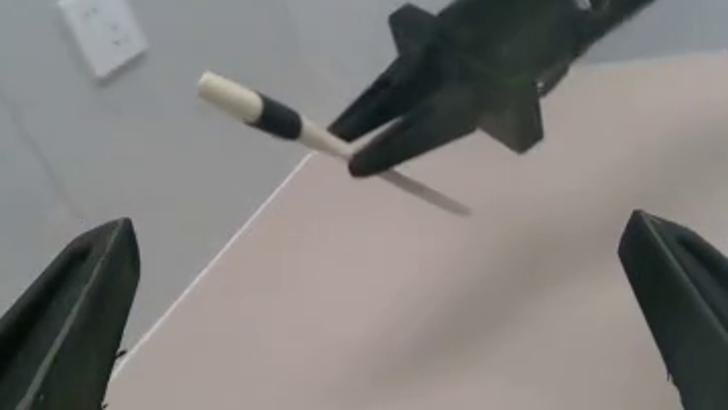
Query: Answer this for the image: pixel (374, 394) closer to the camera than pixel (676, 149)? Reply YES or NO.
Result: YES
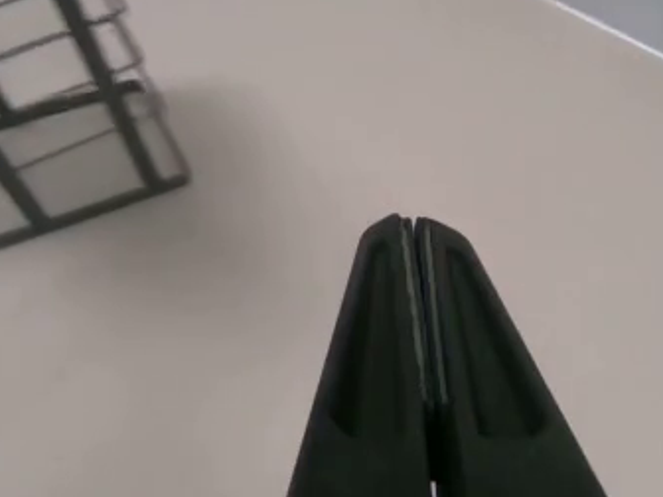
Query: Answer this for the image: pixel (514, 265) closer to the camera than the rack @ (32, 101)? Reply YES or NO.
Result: YES
